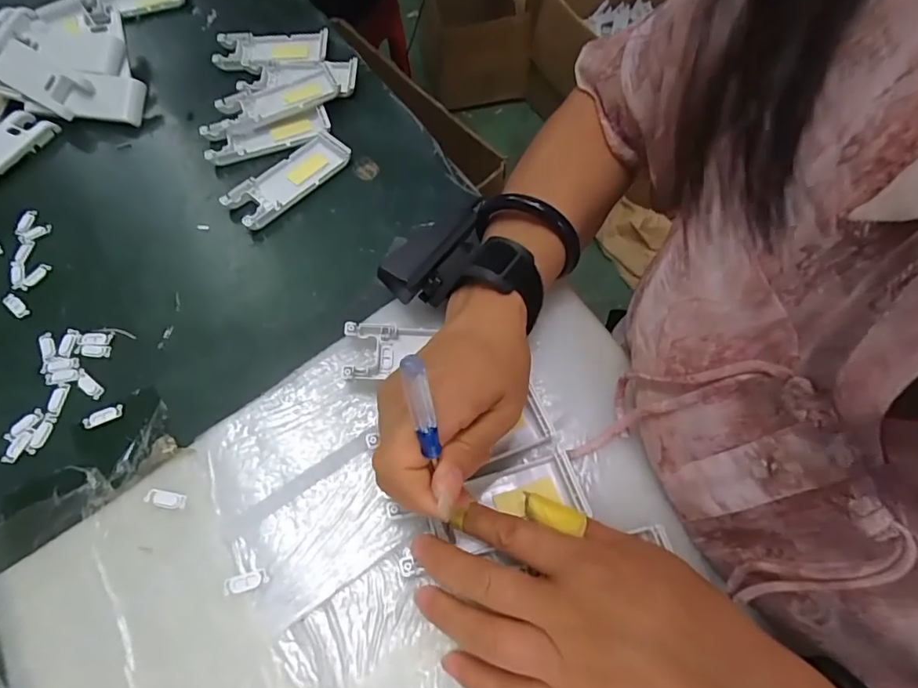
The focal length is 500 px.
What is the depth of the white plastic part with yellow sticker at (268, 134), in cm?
42.7
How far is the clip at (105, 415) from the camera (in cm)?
32.1
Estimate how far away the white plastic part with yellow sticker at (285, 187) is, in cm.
40.6
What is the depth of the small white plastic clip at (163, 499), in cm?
28.7
